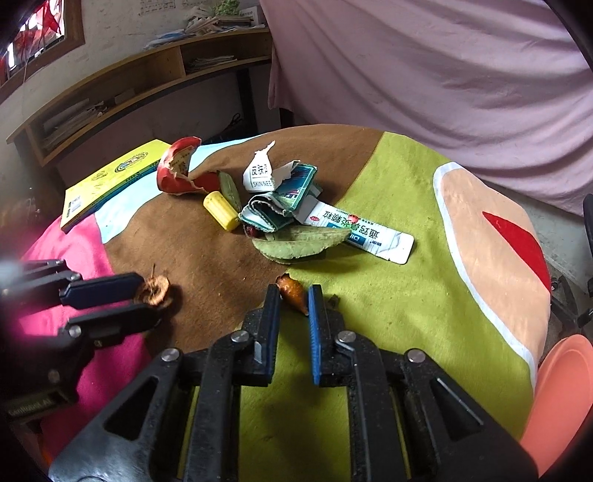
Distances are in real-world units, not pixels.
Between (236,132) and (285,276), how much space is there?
4.378ft

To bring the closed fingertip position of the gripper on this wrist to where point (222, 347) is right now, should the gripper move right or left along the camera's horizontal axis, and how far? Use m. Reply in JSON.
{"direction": "left", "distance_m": 0.026}

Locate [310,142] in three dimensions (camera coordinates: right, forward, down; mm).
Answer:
(19, 225, -98)

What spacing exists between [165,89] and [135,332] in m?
0.754

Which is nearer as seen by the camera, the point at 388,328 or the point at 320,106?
the point at 388,328

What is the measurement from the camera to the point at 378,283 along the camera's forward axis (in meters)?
0.121

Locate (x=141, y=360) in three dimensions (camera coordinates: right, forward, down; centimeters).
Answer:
(-8.2, 8.9, 6.7)

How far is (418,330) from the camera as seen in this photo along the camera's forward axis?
96mm

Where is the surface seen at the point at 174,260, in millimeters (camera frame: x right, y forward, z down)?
(-76, 132, 16)

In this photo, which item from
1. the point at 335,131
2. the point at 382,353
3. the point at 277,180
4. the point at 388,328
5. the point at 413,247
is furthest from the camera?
the point at 335,131

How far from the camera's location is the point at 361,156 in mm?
194

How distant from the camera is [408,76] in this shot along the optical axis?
1.965 ft

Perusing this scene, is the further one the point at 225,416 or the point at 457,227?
the point at 457,227

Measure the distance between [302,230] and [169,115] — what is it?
115.7cm

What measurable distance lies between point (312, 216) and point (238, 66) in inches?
35.25

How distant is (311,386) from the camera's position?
0.083m

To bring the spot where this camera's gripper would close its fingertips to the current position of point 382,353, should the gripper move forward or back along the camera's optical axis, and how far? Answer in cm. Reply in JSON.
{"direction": "back", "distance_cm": 5.8}

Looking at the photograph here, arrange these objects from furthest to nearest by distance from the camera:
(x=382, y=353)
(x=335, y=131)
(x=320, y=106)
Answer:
(x=320, y=106)
(x=335, y=131)
(x=382, y=353)

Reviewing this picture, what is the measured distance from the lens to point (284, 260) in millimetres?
136

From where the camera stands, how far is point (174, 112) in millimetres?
921

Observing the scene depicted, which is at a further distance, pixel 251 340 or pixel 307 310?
pixel 307 310

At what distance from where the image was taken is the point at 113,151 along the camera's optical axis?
75.0 cm

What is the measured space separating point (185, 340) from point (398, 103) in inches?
36.94

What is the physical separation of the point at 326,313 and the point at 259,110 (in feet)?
4.549

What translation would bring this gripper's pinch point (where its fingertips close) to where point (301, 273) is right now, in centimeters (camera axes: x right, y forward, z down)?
(0.4, 0.3, -1.5)

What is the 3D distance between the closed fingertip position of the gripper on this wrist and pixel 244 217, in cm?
6.2

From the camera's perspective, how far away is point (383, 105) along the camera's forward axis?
736 millimetres
